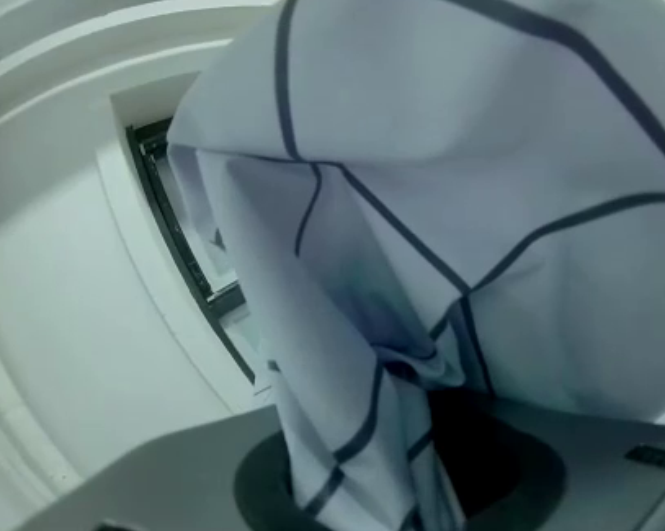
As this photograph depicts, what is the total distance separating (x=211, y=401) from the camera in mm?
807

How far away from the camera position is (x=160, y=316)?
0.76m

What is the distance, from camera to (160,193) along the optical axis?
0.99 metres

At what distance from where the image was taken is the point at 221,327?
3.596 feet

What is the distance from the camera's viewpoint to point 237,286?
113.3 cm

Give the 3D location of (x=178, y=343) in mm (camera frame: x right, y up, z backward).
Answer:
(-517, -257, -776)

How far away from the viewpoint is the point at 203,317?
3.291 ft

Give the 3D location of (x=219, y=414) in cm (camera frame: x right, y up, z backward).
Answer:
(-42.4, -52.9, -81.6)

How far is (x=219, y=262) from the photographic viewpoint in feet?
3.81

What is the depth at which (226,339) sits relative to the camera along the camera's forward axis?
3.618 ft

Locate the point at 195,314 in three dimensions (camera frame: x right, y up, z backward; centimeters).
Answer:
(-46.4, -16.3, -80.8)

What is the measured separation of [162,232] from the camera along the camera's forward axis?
95.9 centimetres
